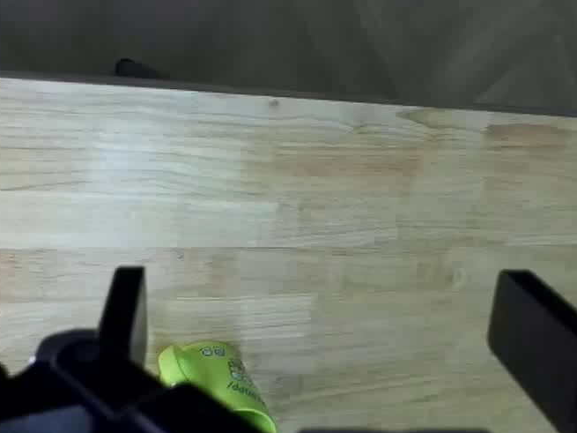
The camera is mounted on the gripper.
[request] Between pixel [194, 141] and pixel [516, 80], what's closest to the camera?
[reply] Pixel [194, 141].
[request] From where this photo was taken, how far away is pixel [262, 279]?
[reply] Around 60.5 cm.
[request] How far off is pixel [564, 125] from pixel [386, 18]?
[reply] Around 71.1 cm.
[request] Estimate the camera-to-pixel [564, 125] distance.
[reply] Around 66.2 cm.
